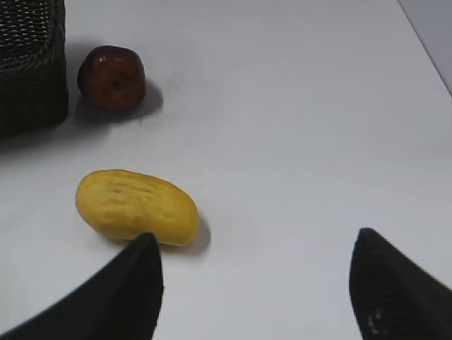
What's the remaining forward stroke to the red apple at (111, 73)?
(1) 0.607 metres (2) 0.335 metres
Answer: 2
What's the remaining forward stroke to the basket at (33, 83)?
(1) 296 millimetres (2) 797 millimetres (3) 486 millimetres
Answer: 1
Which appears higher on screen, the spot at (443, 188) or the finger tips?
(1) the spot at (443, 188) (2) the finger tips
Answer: 1
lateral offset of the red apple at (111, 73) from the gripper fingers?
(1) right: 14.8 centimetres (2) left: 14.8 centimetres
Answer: 2
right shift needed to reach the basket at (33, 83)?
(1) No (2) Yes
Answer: 1
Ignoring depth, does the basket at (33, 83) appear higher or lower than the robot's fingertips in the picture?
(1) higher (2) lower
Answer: 1
